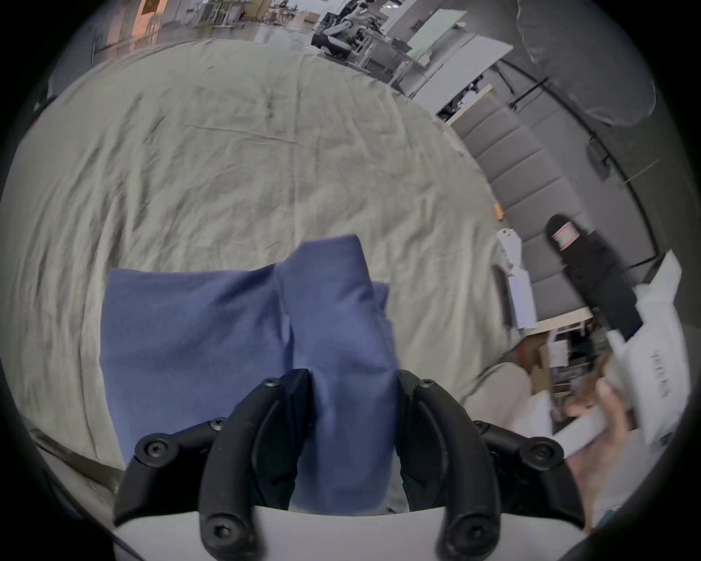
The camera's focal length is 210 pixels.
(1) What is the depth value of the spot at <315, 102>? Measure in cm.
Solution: 29.7 cm
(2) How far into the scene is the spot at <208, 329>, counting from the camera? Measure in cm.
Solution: 12.9 cm
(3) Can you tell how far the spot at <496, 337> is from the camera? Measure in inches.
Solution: 13.9 in
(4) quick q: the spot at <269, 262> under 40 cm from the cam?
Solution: Yes
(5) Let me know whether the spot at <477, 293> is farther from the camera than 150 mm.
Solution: Yes
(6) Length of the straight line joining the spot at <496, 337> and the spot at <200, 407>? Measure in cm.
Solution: 48.0 cm
